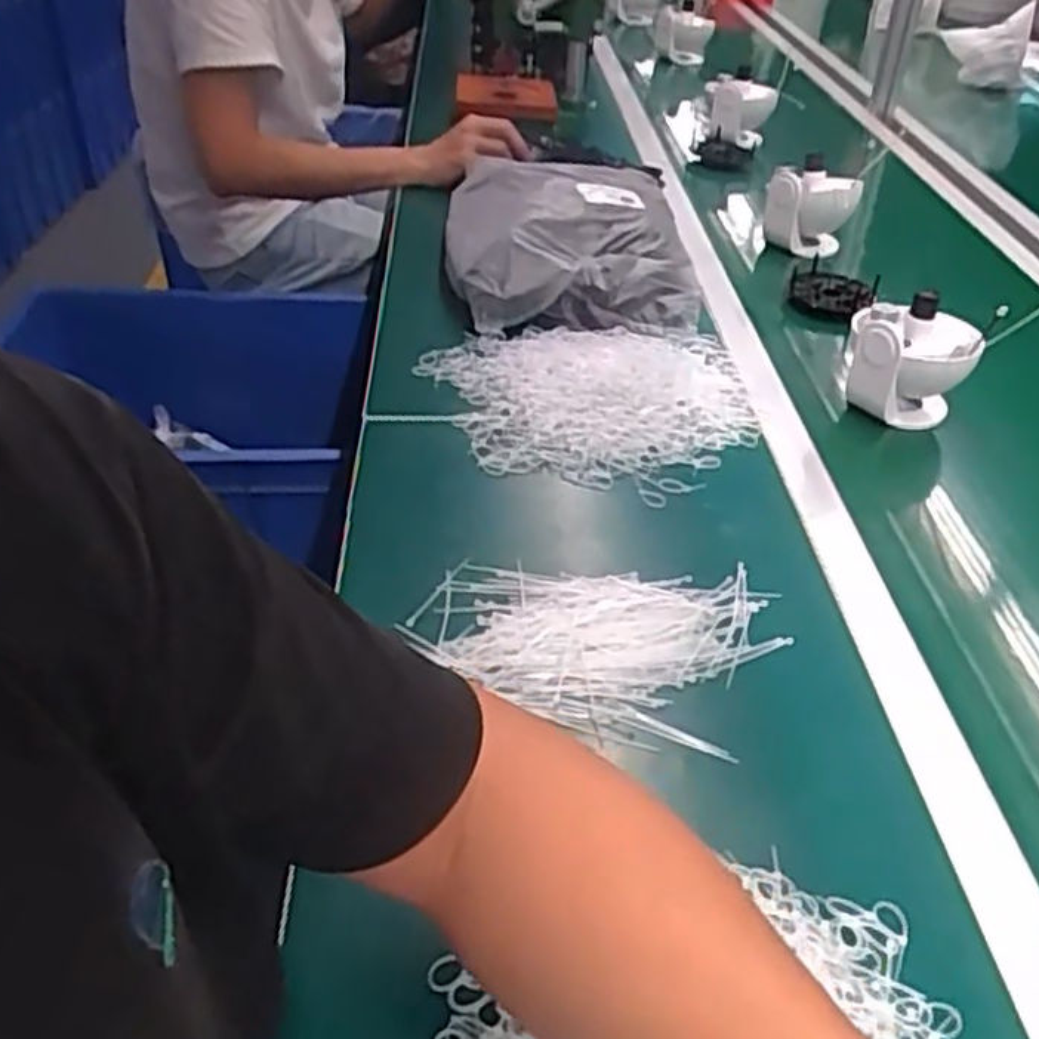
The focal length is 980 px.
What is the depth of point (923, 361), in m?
0.875
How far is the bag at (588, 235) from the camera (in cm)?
106.9
